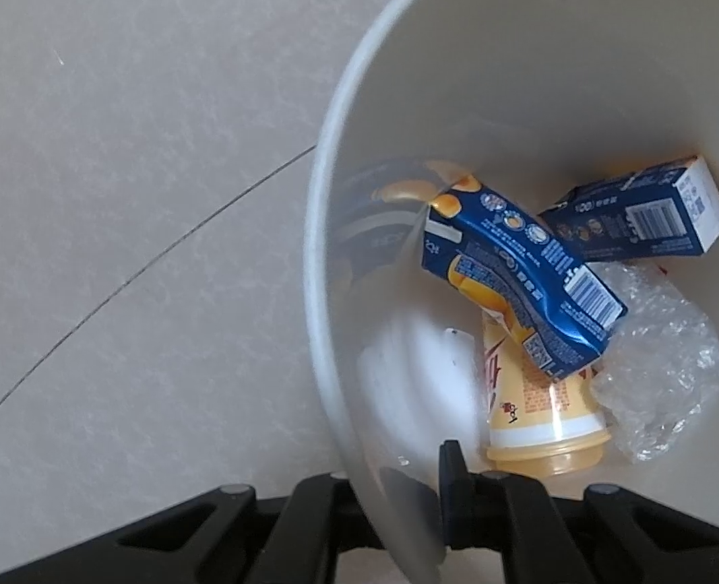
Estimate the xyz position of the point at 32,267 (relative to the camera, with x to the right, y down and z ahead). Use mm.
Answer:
(-302, -29, 395)

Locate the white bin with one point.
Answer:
(629, 36)

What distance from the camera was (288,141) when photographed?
0.382 metres

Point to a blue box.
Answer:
[636, 213]

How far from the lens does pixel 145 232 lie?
14.95 inches

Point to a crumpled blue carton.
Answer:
[521, 279]

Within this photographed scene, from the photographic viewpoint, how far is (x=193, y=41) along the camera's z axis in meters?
0.424

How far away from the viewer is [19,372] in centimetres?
37.9

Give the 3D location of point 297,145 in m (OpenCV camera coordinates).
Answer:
(-0.050, -0.113, 0.381)

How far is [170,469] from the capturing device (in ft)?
1.123

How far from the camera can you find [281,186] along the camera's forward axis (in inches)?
14.50

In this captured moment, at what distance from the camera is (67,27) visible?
0.466 meters

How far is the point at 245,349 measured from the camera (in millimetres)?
350

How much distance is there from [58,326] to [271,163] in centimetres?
22.6

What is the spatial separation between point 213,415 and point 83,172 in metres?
0.254

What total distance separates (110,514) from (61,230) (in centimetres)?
24.3

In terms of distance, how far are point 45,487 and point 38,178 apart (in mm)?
284

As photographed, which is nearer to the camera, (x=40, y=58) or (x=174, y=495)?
(x=174, y=495)

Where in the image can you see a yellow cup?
(534, 412)
